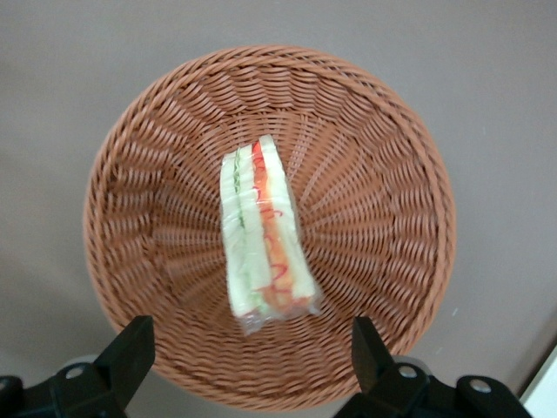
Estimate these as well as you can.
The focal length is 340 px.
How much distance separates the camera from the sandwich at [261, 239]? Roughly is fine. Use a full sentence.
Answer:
The z-distance from the camera to the sandwich at [261, 239] is 210 millimetres.
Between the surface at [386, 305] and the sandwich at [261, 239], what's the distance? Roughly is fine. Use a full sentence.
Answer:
Taking depth into account, the surface at [386, 305] and the sandwich at [261, 239] are 150 millimetres apart.
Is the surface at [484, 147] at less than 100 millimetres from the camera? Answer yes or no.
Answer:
no
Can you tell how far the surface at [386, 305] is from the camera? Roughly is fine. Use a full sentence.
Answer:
The camera depth at the surface at [386, 305] is 296 millimetres.
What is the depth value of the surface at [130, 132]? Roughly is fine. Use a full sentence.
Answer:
From the lens, the surface at [130, 132] is about 255 millimetres away.
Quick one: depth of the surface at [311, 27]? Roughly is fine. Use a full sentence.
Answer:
The range from the camera to the surface at [311, 27] is 291 millimetres.
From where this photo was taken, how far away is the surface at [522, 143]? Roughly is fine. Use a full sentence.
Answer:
Measured from the camera, the surface at [522, 143] is 300 millimetres away.
